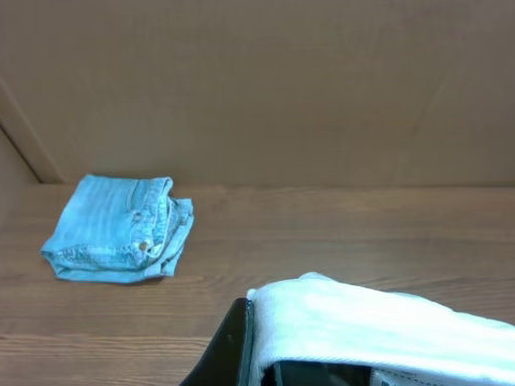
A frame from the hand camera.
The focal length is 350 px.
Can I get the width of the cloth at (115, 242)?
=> Roughly 267 mm.
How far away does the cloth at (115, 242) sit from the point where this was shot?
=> Roughly 702 mm.
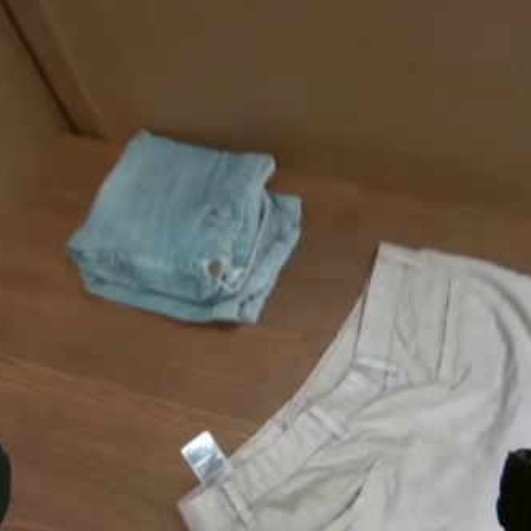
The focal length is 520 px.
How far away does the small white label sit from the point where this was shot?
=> Roughly 571 mm.
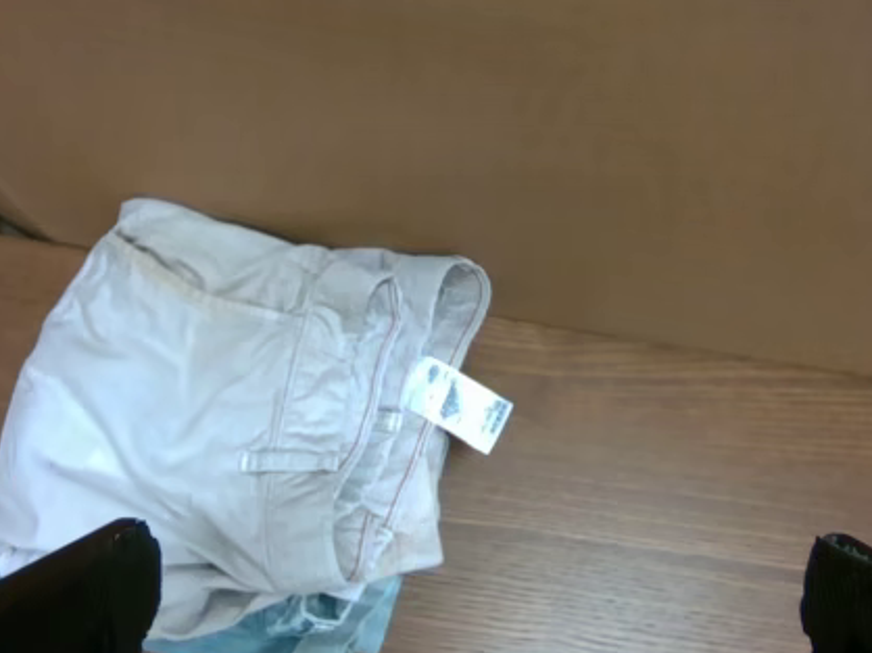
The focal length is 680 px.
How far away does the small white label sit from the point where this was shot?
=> Roughly 436 mm.
